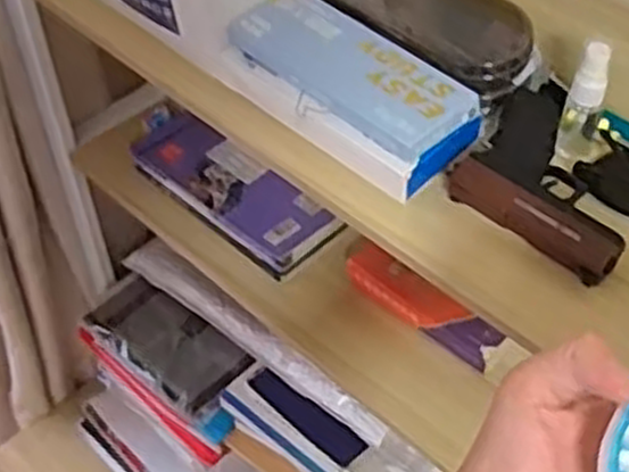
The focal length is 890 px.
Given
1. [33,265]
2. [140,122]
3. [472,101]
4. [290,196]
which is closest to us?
[472,101]

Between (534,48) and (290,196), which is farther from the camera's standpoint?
(290,196)

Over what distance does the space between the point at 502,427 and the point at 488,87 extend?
0.300m

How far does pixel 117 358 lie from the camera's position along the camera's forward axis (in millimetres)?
1013

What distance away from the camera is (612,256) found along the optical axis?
49.9cm

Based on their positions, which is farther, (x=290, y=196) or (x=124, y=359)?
(x=124, y=359)

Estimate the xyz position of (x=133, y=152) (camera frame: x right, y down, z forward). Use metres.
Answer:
(-0.177, -0.083, 0.879)

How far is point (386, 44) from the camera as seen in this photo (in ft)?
1.947

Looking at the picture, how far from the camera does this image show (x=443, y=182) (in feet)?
1.855

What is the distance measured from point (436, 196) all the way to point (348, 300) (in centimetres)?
23.1

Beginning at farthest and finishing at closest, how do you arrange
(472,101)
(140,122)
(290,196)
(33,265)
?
1. (33,265)
2. (140,122)
3. (290,196)
4. (472,101)

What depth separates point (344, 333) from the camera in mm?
762

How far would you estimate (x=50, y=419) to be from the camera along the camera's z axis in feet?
3.958

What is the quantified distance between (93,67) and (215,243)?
238 mm

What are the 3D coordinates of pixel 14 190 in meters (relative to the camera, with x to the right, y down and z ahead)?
(-0.303, -0.048, 0.920)

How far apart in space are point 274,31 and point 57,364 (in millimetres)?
692

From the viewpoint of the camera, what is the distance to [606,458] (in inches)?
12.63

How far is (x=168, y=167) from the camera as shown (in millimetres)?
861

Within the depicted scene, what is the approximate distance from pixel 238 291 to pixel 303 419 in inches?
6.30

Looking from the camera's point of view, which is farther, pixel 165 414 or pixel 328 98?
pixel 165 414

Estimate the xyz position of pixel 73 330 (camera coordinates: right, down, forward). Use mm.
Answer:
(-293, 113, 1121)

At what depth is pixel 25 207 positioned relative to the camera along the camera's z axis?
37.13 inches

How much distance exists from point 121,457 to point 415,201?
0.735 metres
